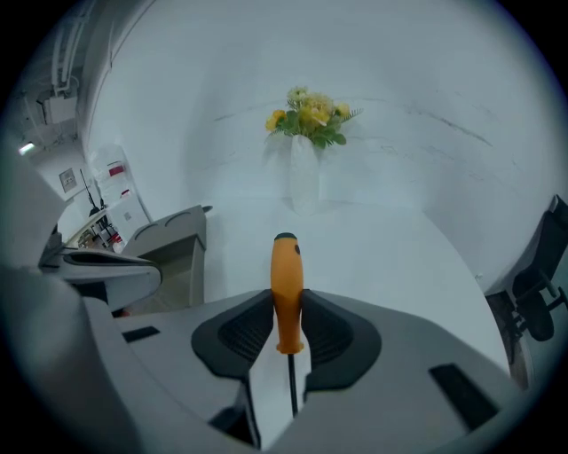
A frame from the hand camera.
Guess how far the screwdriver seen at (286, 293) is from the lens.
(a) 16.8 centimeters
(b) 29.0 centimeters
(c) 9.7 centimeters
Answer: c
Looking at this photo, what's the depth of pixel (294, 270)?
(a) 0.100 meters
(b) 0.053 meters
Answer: a
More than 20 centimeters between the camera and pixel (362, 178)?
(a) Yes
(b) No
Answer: a
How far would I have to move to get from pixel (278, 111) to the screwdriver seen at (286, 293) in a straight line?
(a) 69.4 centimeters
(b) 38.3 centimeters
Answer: b
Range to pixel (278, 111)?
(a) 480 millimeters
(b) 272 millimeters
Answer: b
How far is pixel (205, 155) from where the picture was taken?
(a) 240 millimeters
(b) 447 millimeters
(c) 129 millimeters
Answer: b
